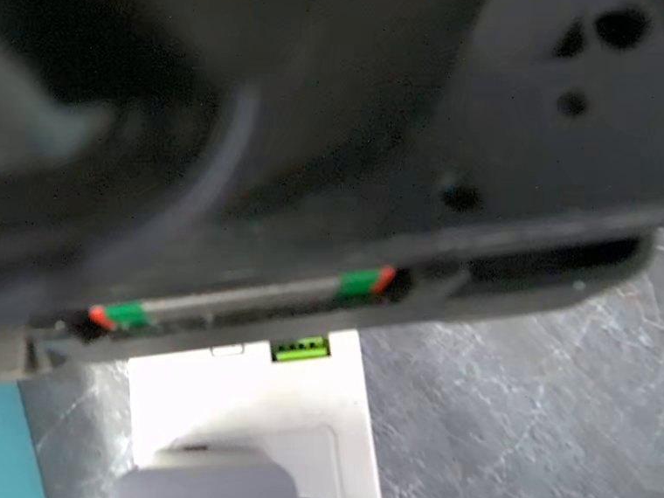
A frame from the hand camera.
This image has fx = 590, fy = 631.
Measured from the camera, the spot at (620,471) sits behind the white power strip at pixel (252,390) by 4.1 centimetres.
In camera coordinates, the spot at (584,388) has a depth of 16.6 centimetres.
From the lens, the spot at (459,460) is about 15.6 centimetres away.
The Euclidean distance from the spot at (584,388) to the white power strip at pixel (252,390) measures 8.8 centimetres.
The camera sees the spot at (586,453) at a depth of 16.3 centimetres.
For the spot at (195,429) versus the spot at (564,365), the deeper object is the spot at (564,365).
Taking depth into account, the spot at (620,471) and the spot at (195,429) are 10.6 centimetres apart.
